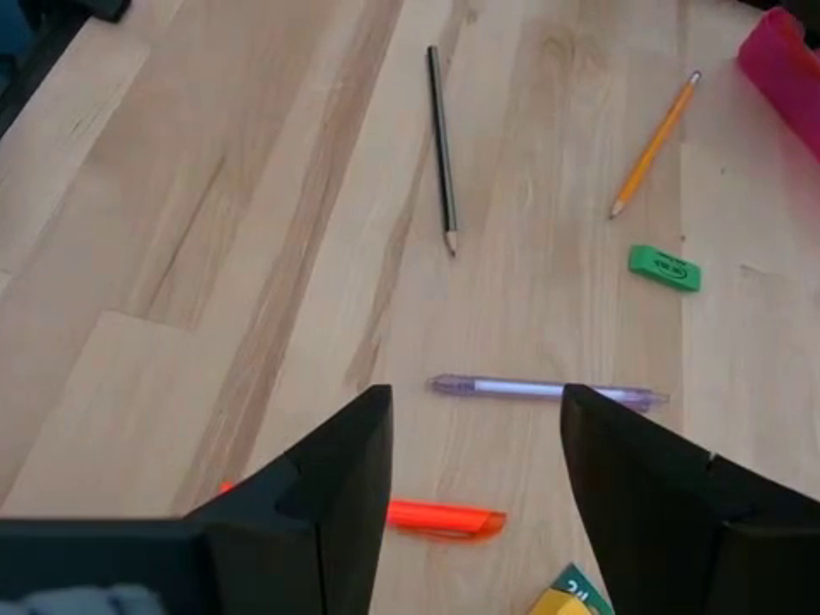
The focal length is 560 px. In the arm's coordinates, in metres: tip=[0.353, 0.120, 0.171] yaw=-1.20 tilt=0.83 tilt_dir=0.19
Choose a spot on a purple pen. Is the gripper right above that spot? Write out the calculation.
Purple pen: at (451, 385)
Where the gripper would land: (372, 506)
Offset right in the picture: about 0.040 m
Offset up in the picture: about 0.062 m
Picture right, in the arm's axes = (cos(yaw), sin(yaw)) = (cos(-1.20), sin(-1.20)) = (0.362, -0.932)
Picture up, in the arm's axes = (-sin(yaw), cos(yaw)) = (0.932, 0.362)
Move = offset right * picture right + offset up * picture up = 0.040 * (0.362, -0.932) + 0.062 * (0.932, 0.362) = (0.072, -0.015) m
New position = tip + move = (0.353, 0.120) + (0.072, -0.015) = (0.425, 0.105) m
Distance to move = sqrt(0.072^2 + (-0.015)^2) = 0.074 m
Lined up (within 0.02 m)? 0.074 >= 0.02, so no
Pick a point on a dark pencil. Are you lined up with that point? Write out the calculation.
Dark pencil: at (433, 52)
Where the gripper would land: (372, 506)
Offset right in the picture: about 0.031 m
Offset up in the picture: about 0.312 m
Picture right, in the arm's axes = (cos(yaw), sin(yaw)) = (cos(-1.20), sin(-1.20)) = (0.362, -0.932)
Picture up, in the arm's axes = (-sin(yaw), cos(yaw)) = (0.932, 0.362)
Move = offset right * picture right + offset up * picture up = 0.031 * (0.362, -0.932) + 0.312 * (0.932, 0.362) = (0.302, 0.084) m
New position = tip + move = (0.353, 0.120) + (0.302, 0.084) = (0.655, 0.204) m
Distance to move = sqrt(0.302^2 + 0.084^2) = 0.313 m
Lined up (within 0.02 m)? 0.313 >= 0.02, so no
